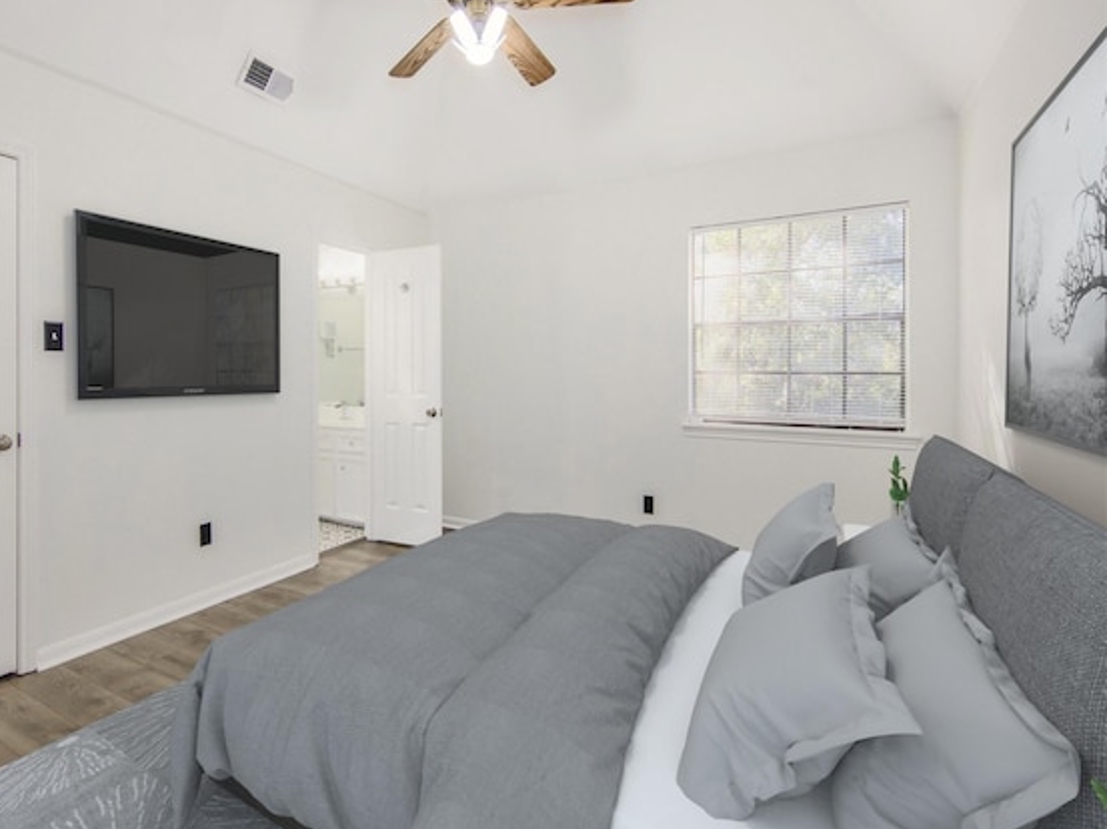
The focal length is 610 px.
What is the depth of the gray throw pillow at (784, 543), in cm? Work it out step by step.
Edges: (832, 483), (742, 604)
Physical size ~ 43.8 cm
Size in pixels = sqrt((832 - 742)**2 + (604 - 483)**2) = 151 px
Distance from the camera = focal length * physical size / size in pixels = 610 * 43.8 / 151 = 176.9 cm
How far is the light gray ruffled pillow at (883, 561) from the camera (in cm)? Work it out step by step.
Edges: (837, 569), (907, 519)
Physical size ~ 23.4 cm
Size in pixels = sqrt((907 - 837)**2 + (569 - 519)**2) = 86 px
Distance from the camera = focal length * physical size / size in pixels = 610 * 23.4 / 86 = 166.0 cm
